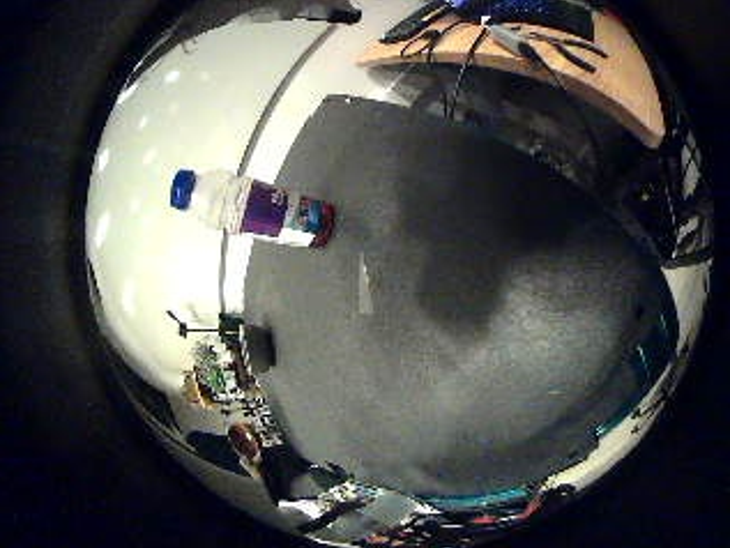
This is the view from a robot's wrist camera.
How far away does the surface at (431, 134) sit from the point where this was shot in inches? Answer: 4.8 inches
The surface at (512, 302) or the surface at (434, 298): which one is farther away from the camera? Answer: the surface at (434, 298)
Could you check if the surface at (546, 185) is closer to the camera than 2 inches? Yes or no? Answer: no
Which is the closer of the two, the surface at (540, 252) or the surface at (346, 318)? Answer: the surface at (540, 252)
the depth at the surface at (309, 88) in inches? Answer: 14.1 inches
